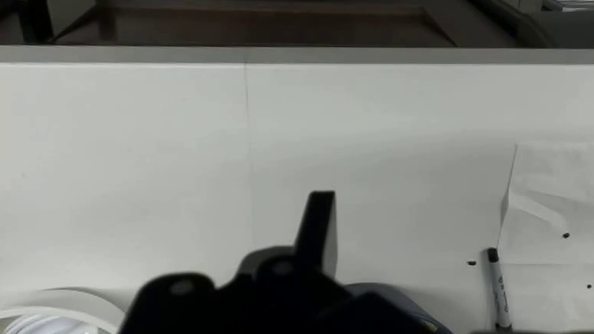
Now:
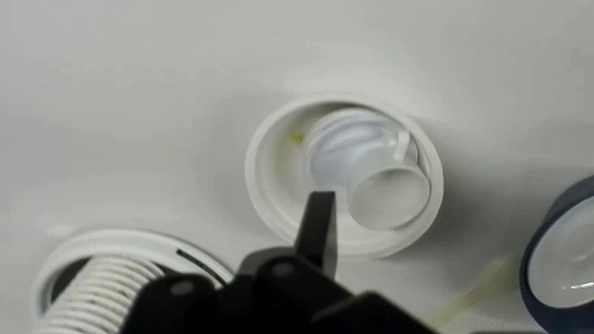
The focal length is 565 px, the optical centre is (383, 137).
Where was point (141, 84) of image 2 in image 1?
out of view
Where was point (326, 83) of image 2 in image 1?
[16, 280]
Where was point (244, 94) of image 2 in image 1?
out of view
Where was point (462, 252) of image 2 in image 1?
out of view
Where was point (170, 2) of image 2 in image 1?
out of view
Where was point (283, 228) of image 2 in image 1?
out of view
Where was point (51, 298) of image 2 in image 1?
out of view
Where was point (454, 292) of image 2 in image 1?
out of view
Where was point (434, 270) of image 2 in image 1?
out of view
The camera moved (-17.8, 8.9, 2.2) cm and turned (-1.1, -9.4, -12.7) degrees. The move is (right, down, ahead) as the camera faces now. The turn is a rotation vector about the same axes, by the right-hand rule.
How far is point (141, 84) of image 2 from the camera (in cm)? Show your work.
Same point in image 1: out of view, so can't triangulate
Depth by eye ≈ 47.1 cm
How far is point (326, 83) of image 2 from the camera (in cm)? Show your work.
Same point in image 1: (16, 280)
Lens distortion: small
With the camera's turn undone = (16, 280) rotated by (1.1, 9.4, 12.7) degrees = (118, 190)
Shift in x = 118 - 326 = -208 px
Pixels from centre = 118 - 383 = -265 px
Depth = (focal length * move right - pixels from centre * move ahead) / shift = (565 * (-17.8) - (-265) * 2.2) / (-208) = (-10057 - (-583)) / (-208) = -9474 / (-208) = 45.5 cm
